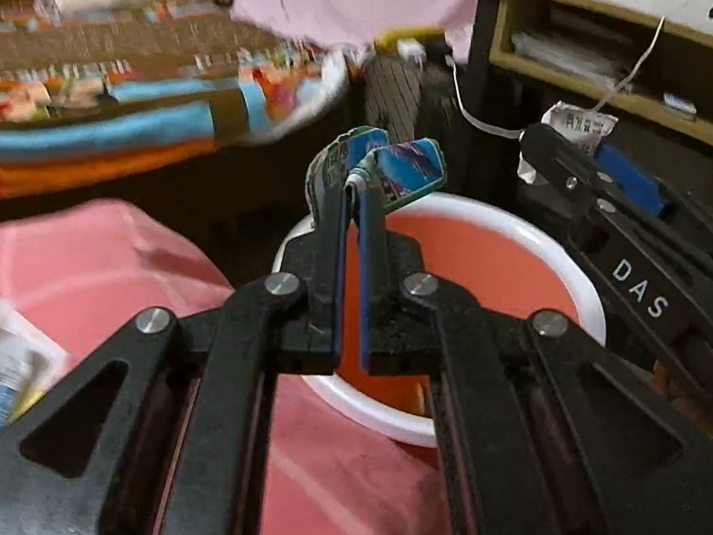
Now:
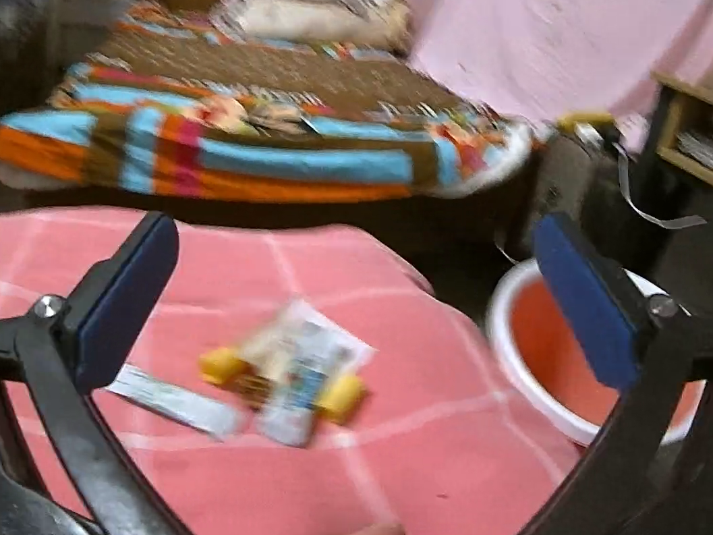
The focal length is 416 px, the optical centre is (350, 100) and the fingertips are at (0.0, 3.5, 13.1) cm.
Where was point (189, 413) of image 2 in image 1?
out of view
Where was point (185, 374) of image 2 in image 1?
out of view
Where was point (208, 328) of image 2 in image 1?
out of view
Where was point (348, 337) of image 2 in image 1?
[42, 341]
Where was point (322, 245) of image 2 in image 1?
[54, 231]
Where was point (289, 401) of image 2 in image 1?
out of view
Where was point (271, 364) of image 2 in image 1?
out of view
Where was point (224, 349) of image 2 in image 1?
out of view
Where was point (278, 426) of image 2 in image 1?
out of view
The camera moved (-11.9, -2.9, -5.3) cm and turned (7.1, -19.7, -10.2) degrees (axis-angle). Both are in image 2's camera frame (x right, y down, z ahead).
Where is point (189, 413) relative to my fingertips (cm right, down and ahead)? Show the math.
In image 1: out of view, so can't triangulate
Depth ≈ 14.6 cm
Right of the camera ≈ -7.8 cm
Down from the camera ≈ 15.1 cm
Offset = (right, down, depth) - fingertips = (-7.8, 15.1, 14.6) - (0.0, 3.5, 13.1) = (-7.8, 11.6, 1.5) cm
Between the fingers? no
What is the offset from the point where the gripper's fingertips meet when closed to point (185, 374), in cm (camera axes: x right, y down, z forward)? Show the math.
In image 1: out of view, so can't triangulate
Depth ≈ 17.7 cm
Right of the camera ≈ -9.0 cm
Down from the camera ≈ 15.0 cm
Offset = (right, down, depth) - fingertips = (-9.0, 15.0, 17.7) - (0.0, 3.5, 13.1) = (-9.0, 11.5, 4.6) cm
Between the fingers? no
